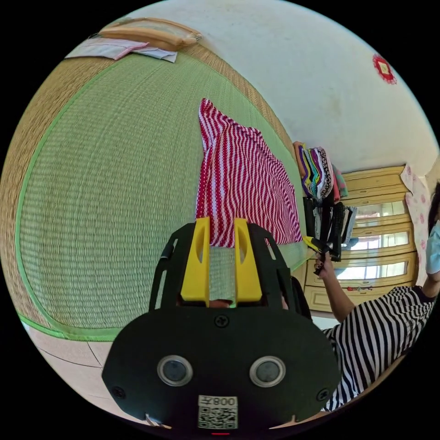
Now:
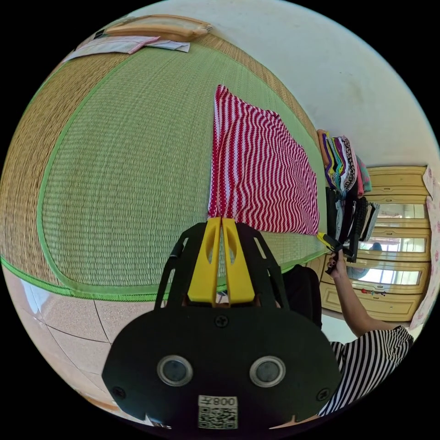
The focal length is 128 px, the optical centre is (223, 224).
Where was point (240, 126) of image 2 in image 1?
[224, 142]
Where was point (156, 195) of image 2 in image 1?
[140, 218]
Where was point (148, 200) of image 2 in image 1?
[132, 224]
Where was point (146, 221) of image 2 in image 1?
[131, 247]
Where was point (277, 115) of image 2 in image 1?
[259, 132]
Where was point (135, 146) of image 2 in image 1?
[117, 162]
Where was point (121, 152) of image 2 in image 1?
[102, 168]
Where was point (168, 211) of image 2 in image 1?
[153, 234]
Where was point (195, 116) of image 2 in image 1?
[180, 130]
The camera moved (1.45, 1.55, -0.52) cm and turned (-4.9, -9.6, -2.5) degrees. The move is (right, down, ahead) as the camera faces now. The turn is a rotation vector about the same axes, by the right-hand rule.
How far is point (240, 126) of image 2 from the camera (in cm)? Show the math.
Match in image 1: (224, 142)
Lens distortion: too large to triangulate
Depth ≈ 24.9 cm
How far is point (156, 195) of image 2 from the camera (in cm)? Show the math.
Match in image 1: (140, 218)
Lens distortion: too large to triangulate
Depth ≈ 16.6 cm
